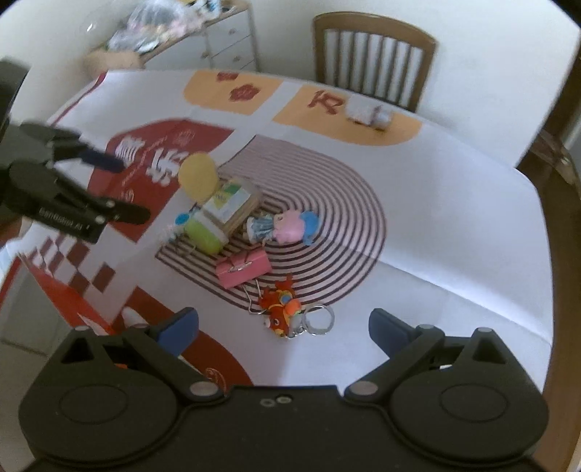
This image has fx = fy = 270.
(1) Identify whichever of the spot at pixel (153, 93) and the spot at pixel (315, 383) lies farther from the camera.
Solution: the spot at pixel (153, 93)
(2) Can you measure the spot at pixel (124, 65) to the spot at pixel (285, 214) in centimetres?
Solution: 77.0 cm
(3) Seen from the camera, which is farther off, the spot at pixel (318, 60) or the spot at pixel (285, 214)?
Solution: the spot at pixel (318, 60)
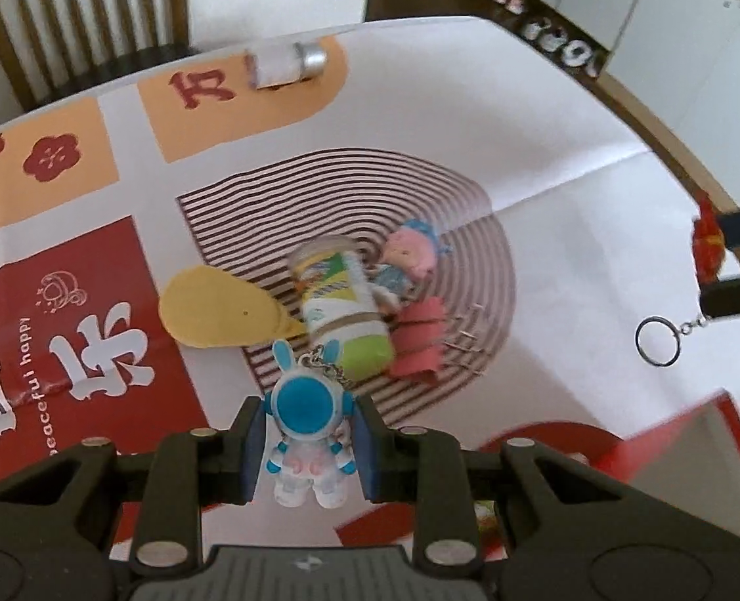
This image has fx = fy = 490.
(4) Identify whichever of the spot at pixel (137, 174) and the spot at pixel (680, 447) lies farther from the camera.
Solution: the spot at pixel (137, 174)
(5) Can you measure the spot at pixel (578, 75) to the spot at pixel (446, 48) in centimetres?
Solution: 184.4 cm
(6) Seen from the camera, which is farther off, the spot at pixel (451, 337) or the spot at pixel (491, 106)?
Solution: the spot at pixel (491, 106)
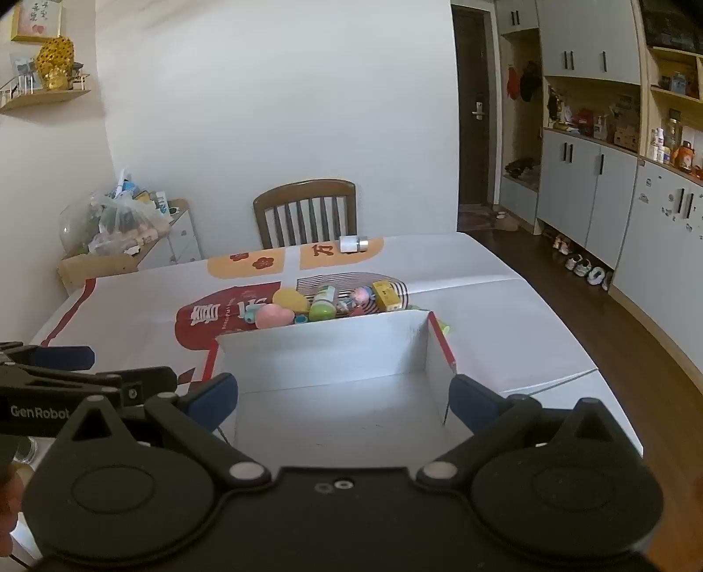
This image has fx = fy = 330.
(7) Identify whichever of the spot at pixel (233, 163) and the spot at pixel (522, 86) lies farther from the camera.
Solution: the spot at pixel (522, 86)
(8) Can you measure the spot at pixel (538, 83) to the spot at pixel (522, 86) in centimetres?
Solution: 16.9 cm
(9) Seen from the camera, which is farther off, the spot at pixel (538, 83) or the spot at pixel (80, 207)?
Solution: the spot at pixel (538, 83)
